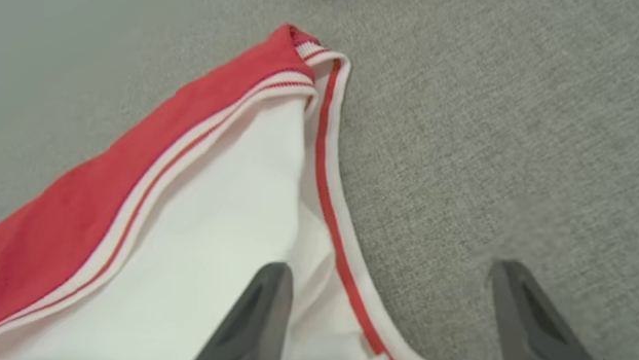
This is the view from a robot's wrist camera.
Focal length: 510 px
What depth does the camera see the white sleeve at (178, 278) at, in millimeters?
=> 141
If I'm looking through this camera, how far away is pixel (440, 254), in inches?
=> 4.8
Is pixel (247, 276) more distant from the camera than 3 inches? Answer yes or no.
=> yes
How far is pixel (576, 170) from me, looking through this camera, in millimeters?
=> 116
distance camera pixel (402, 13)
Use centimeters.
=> 18.6
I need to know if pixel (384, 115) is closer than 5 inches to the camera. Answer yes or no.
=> no
